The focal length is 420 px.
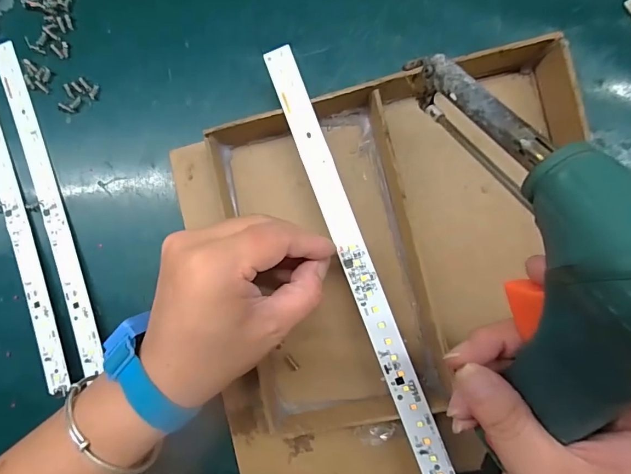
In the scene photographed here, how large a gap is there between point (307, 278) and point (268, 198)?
0.307ft

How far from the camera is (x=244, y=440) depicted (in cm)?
29.0

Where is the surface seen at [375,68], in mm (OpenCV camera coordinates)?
(38, -118, 310)

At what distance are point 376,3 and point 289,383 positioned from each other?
273 millimetres

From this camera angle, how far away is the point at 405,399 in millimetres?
259

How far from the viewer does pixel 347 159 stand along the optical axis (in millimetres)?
304

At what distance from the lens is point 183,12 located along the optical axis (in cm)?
30.9

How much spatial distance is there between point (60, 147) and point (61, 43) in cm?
8.1

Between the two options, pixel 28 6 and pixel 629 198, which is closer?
pixel 629 198

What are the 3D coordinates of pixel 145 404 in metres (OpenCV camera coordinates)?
(-0.090, 0.087, 0.204)

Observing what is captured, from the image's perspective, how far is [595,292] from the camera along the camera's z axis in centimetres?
15.2

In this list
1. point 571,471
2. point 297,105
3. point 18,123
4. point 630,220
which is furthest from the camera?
point 18,123

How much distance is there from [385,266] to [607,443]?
0.14 metres

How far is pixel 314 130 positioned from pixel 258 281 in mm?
102

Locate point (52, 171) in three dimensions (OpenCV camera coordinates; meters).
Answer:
(-0.208, -0.052, 0.301)

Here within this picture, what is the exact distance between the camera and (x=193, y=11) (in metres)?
0.31

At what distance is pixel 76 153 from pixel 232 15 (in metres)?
0.16

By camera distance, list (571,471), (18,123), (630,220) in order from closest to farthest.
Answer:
1. (630,220)
2. (571,471)
3. (18,123)

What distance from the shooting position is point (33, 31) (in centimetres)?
30.5

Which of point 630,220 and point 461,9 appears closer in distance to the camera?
point 630,220

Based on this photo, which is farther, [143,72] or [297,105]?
[143,72]

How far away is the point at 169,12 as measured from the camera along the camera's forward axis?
30.8 centimetres

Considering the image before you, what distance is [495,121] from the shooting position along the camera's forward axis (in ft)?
0.64
